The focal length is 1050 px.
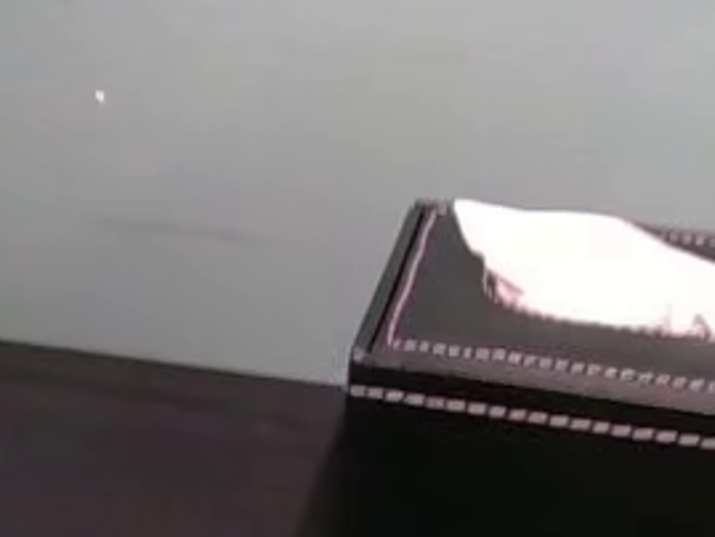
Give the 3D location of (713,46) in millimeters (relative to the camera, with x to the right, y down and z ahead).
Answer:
(198, -122, 629)

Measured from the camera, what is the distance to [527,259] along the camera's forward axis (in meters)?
0.320

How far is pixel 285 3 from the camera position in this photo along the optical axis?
2.158ft

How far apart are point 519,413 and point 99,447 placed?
0.188 meters

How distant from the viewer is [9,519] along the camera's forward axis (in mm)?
351

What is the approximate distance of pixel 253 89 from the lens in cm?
68.0

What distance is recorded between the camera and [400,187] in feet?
2.258

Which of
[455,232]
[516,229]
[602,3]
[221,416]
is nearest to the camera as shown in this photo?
[516,229]

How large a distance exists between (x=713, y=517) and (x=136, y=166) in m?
0.515

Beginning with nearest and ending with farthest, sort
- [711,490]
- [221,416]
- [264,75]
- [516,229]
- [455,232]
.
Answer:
[711,490], [516,229], [455,232], [221,416], [264,75]

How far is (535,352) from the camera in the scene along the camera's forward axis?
0.949ft

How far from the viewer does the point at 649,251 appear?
1.056ft

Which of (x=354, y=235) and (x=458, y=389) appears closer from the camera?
(x=458, y=389)

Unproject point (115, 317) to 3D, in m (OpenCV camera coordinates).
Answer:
(-0.178, 0.036, 0.759)

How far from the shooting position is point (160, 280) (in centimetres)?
74.1

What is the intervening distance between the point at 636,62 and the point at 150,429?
378 mm

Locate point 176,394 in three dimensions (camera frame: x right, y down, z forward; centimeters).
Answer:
(-7.6, 5.3, 43.6)

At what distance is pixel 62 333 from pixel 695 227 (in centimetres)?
44.5

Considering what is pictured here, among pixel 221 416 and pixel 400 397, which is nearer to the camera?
pixel 400 397

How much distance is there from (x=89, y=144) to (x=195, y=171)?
76mm

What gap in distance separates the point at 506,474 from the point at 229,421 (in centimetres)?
16.5

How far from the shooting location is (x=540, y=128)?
661 millimetres

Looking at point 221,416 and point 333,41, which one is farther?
point 333,41
